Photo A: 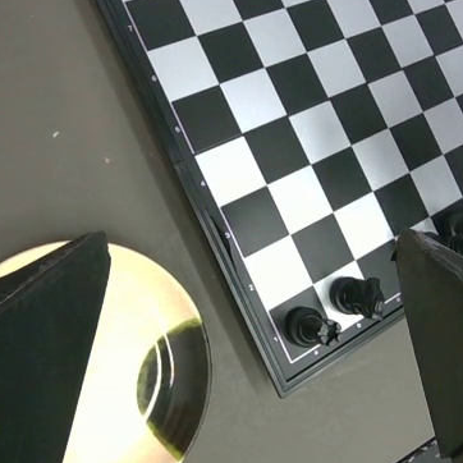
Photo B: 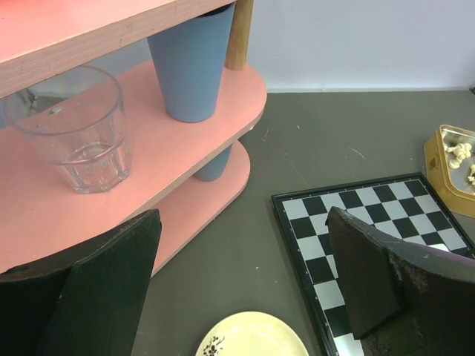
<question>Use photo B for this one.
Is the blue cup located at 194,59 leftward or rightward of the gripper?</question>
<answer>left</answer>
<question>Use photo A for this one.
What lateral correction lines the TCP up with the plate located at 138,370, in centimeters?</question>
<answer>left by 6.5 centimeters</answer>
